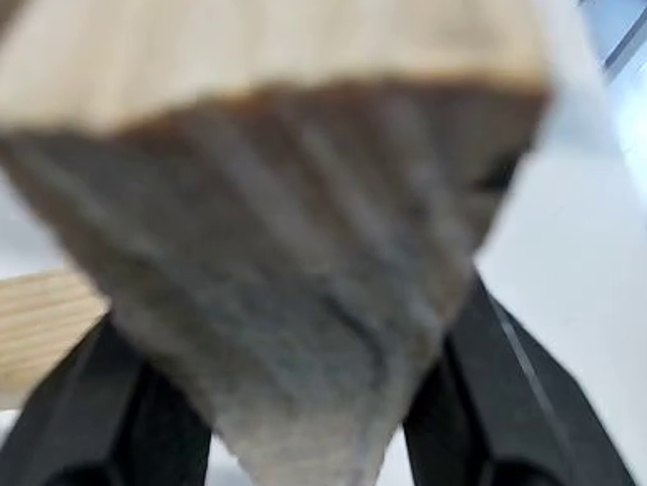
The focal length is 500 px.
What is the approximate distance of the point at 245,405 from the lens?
0.07m

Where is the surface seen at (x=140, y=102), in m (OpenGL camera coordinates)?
(-0.013, 0.010, -0.035)

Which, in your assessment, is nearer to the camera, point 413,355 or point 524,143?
point 524,143

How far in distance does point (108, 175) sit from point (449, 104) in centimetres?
2.7

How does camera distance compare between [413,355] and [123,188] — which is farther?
[413,355]

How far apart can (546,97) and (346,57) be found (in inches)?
0.57

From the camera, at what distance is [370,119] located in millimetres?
38

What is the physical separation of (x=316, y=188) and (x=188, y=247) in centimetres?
1.4

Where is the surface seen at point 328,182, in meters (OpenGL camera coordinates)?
(0.000, 0.005, -0.043)

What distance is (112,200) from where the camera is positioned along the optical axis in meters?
0.04

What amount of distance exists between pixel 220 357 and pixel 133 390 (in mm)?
11

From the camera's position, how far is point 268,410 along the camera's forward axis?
67 mm

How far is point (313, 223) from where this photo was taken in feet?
0.15

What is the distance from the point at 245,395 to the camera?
65 mm

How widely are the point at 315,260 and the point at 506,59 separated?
2.4 cm

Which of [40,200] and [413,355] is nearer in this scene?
[40,200]

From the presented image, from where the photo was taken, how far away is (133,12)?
0.125 feet

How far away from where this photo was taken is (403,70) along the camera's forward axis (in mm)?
36

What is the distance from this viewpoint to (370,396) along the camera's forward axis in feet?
0.22

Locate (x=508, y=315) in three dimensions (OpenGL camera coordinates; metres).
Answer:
(0.025, -0.010, -0.072)
